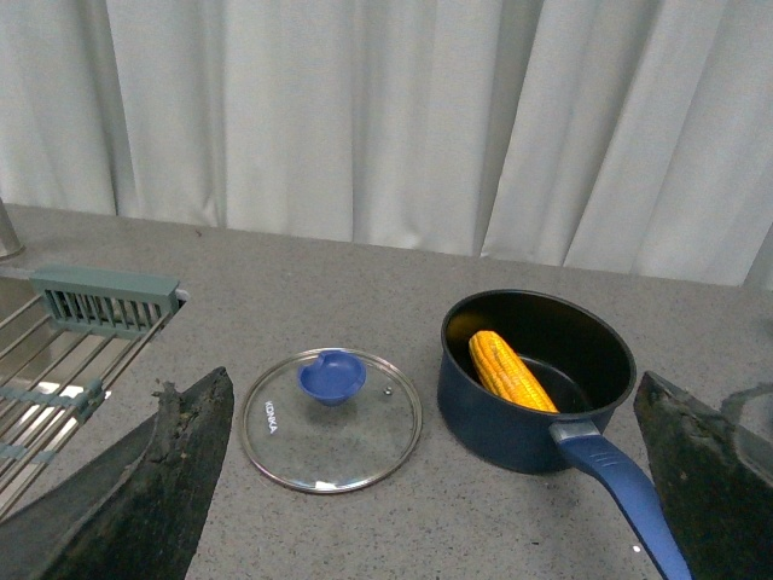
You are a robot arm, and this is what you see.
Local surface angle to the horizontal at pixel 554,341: 89°
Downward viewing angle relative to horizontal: 33°
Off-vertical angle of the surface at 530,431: 7°
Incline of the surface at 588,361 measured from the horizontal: 90°
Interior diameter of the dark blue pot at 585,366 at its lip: 15.9cm
